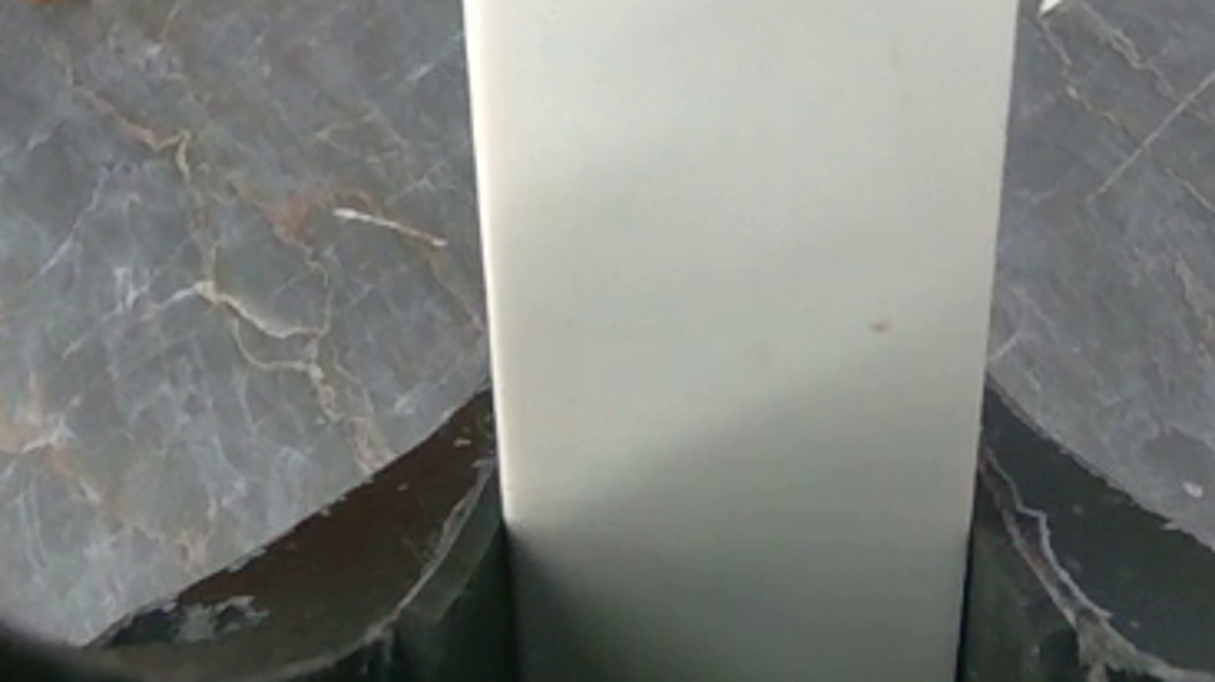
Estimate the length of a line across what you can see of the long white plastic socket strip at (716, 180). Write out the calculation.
Real span ≈ 3.0 cm
Endpoints: (481, 180), (998, 180)
Span in the image = 998 - 481 = 517 px
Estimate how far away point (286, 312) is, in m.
0.35
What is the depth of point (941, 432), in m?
0.09
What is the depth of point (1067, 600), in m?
0.08
